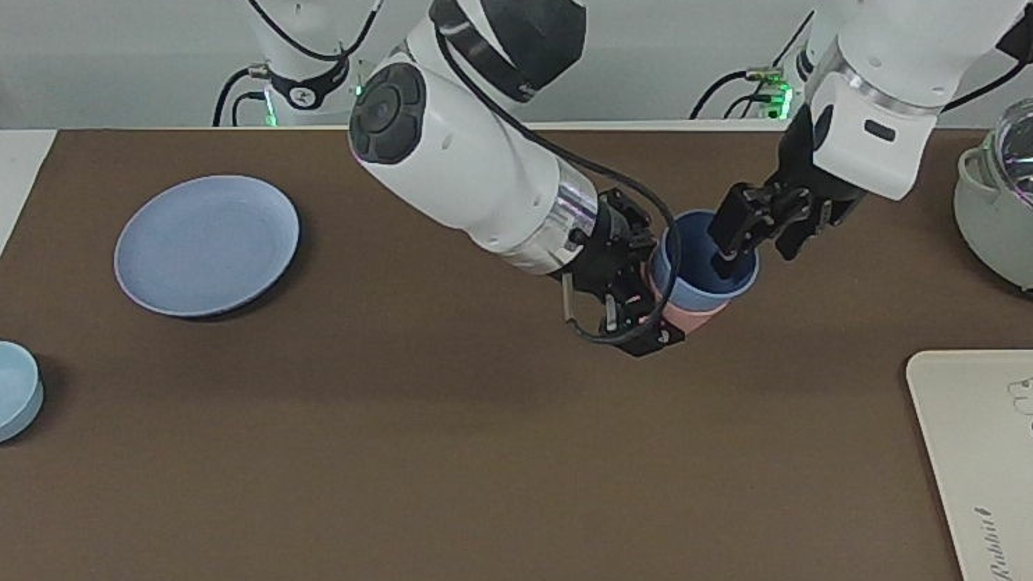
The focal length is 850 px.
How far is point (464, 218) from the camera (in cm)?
58.3
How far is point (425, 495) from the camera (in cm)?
91.7
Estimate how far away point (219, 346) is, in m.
1.019
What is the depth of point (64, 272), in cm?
107.8
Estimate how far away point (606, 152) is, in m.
1.223
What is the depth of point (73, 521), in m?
0.894
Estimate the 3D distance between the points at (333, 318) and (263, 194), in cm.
22.3
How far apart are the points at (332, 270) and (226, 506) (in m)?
0.320
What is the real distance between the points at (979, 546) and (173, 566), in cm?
82.8
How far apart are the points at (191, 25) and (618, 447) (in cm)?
143.0
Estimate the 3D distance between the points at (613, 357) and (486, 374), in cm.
15.1
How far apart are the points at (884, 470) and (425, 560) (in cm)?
50.5
